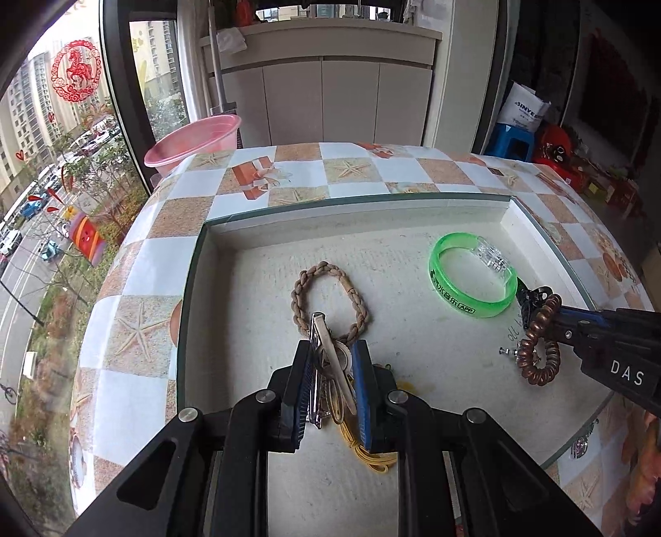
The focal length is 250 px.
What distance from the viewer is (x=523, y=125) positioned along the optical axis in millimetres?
999

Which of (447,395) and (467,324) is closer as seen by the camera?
(447,395)

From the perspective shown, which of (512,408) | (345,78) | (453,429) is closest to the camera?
(453,429)

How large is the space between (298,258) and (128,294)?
0.150 m

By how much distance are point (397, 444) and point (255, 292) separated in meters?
0.138

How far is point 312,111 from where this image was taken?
1114 millimetres

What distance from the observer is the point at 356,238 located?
20.3 centimetres

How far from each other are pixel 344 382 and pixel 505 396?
0.353 ft

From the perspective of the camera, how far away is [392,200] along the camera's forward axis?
0.190 meters

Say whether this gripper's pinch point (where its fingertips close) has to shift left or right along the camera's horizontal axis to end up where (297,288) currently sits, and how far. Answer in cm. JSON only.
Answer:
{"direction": "left", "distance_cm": 2.3}

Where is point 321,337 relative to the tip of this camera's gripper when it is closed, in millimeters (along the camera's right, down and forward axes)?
(-6, -6, 0)

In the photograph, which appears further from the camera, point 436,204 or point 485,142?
point 485,142

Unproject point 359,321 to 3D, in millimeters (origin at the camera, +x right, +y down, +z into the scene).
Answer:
(16, 23, 151)

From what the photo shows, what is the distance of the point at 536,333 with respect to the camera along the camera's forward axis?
12.1 cm

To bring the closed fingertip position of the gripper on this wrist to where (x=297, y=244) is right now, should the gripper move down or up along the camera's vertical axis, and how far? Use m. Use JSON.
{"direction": "up", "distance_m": 0.065}

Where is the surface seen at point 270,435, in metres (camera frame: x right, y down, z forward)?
(-0.018, 0.045, 0.064)

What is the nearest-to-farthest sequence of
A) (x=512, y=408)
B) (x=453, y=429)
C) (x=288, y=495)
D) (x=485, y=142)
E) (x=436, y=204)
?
1. (x=453, y=429)
2. (x=288, y=495)
3. (x=512, y=408)
4. (x=436, y=204)
5. (x=485, y=142)

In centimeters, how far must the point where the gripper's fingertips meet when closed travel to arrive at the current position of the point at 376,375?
4.2

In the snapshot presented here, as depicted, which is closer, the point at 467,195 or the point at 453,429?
the point at 453,429

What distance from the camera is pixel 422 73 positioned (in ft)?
3.053

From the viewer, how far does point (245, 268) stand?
0.607 ft

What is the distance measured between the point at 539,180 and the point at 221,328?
0.512 m

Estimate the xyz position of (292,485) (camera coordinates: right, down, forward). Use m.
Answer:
(-0.021, 0.105, 0.100)

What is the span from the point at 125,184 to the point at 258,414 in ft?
3.511

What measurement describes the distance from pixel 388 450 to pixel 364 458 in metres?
0.058

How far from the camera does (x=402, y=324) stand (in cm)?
15.7

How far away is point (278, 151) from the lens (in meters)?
0.316
